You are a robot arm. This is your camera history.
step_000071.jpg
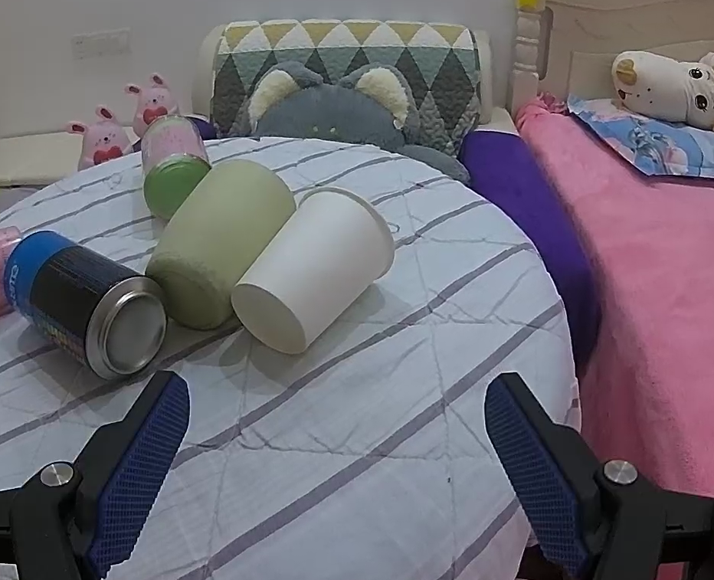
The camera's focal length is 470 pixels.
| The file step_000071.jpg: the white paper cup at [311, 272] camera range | 10 inches |
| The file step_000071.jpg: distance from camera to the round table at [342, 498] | 8 inches |
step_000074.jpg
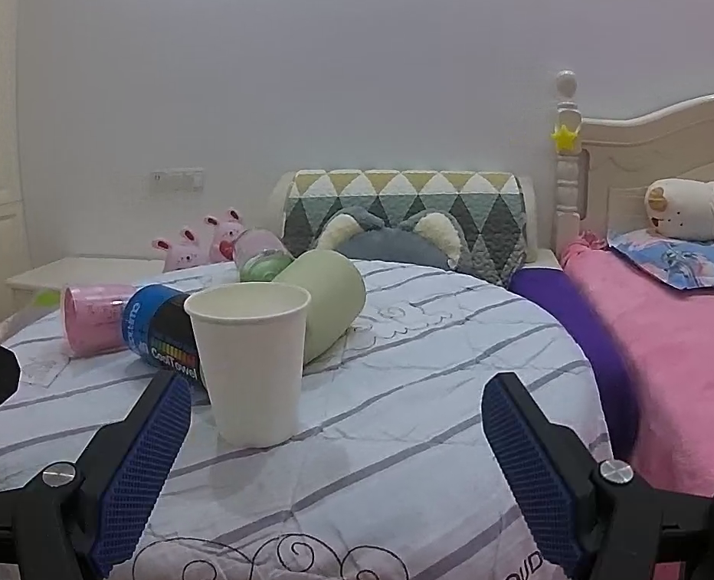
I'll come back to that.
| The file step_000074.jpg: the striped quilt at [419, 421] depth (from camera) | 11 inches |
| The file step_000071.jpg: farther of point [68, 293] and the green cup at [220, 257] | the green cup at [220, 257] |
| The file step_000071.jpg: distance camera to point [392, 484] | 8 inches |
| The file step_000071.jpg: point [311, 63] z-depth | 40 inches |
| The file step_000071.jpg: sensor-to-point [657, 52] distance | 39 inches |
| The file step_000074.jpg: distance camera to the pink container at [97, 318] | 14 inches |
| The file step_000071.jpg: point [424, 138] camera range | 41 inches |
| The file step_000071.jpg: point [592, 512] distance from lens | 3 inches |
